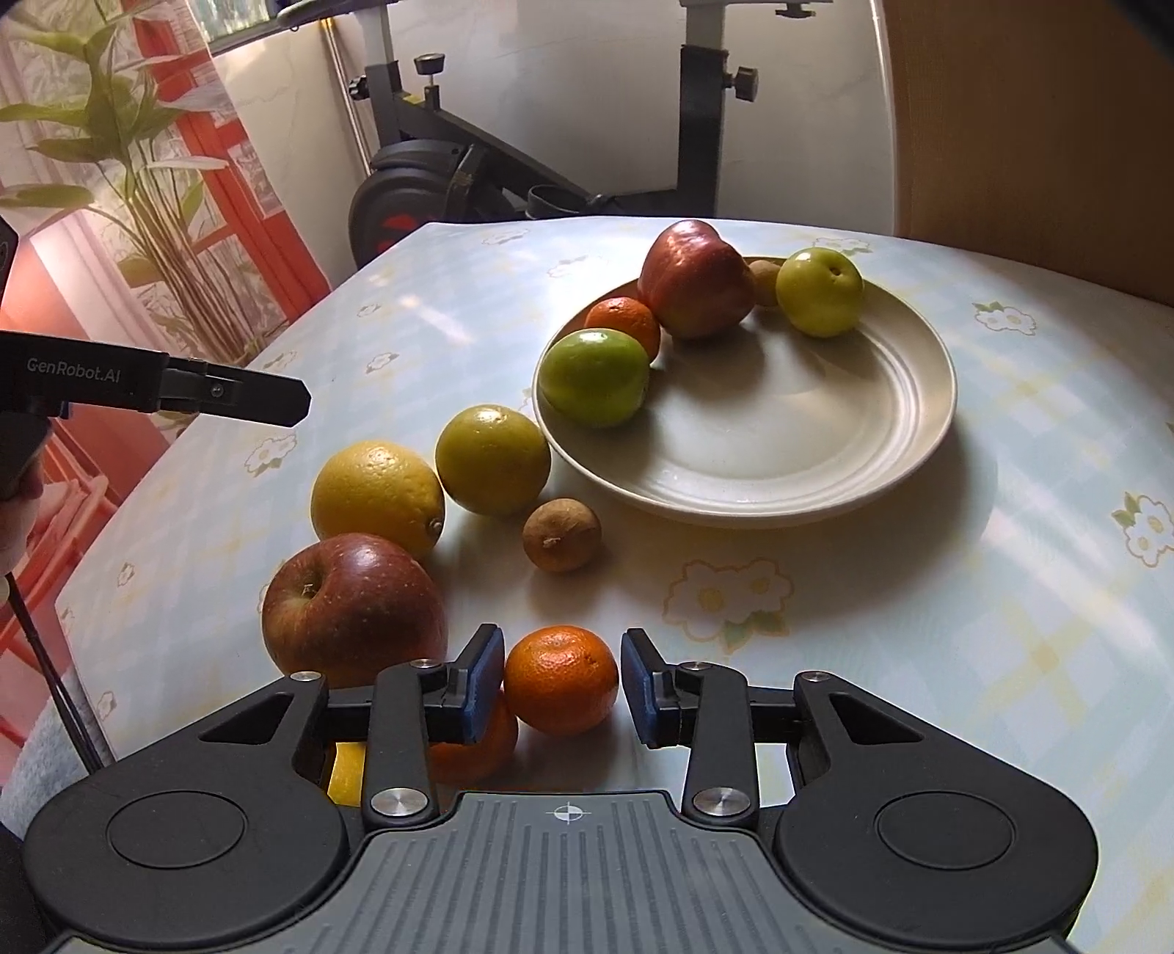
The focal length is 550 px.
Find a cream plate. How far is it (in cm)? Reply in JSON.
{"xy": [760, 425], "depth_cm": 23.0}
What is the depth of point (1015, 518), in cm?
16.5
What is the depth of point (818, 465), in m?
0.206
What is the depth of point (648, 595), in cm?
19.7
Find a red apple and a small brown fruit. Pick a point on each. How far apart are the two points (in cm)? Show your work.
Red apple: at (348, 607), depth: about 15.6 cm
Small brown fruit: at (560, 534), depth: about 19.7 cm
Offset across the image: about 6.7 cm
Depth offset = 19.7 - 15.6 = 4.1 cm
Total distance = sqrt(offset across the image^2 + depth offset^2) = sqrt(6.7^2 + 4.1^2) = 7.9 cm
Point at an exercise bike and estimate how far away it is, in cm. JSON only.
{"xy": [438, 166], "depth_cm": 83.2}
